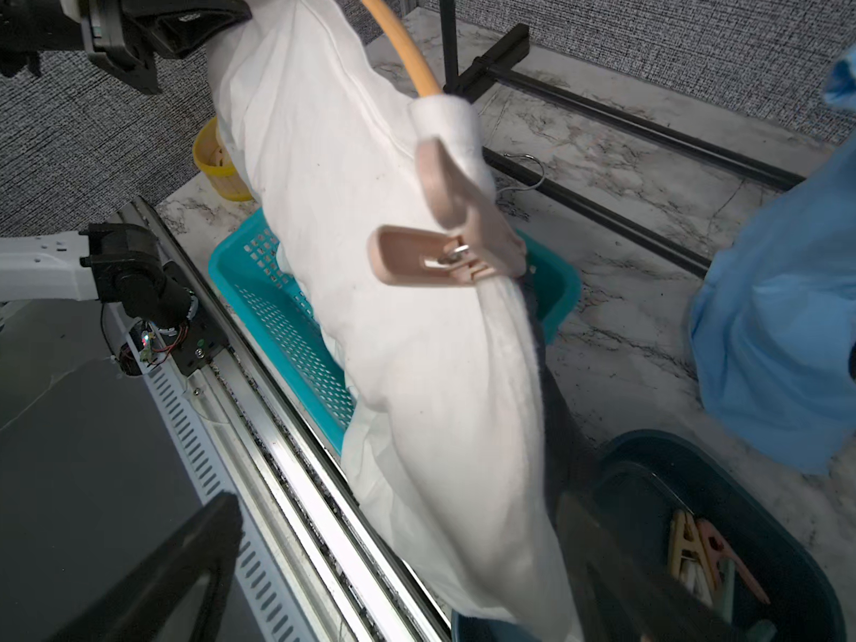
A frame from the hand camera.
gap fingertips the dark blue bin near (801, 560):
337 millimetres
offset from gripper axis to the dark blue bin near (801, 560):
278 millimetres to the right; 168 millimetres down
